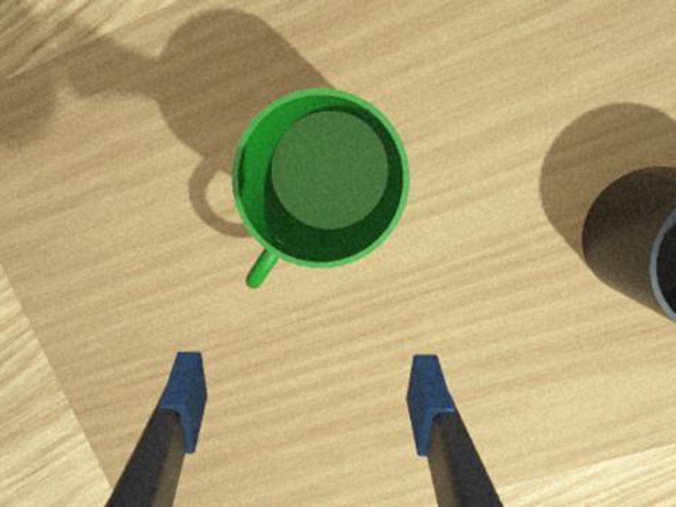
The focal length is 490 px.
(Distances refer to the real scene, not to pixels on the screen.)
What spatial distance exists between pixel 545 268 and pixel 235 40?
267 mm

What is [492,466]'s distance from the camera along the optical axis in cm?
39.2

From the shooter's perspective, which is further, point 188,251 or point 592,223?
point 188,251

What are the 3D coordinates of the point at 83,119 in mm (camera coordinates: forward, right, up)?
(344, -183, 97)

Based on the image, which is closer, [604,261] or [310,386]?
[604,261]

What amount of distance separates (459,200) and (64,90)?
29.1 cm

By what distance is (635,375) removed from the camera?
373mm

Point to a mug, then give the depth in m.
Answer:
[318,180], 0.345 m

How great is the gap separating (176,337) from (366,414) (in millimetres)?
160

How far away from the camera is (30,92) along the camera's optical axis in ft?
1.119

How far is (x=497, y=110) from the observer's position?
0.337 meters

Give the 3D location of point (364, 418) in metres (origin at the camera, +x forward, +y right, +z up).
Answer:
(0.387, 0.020, -0.129)

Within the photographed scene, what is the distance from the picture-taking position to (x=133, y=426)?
15.54 inches

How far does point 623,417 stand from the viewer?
38.0 cm

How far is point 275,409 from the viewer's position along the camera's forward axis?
0.388 m

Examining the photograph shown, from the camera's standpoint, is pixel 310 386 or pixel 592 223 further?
pixel 310 386

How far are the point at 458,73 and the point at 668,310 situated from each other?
187 millimetres

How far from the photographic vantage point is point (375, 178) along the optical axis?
0.344 meters
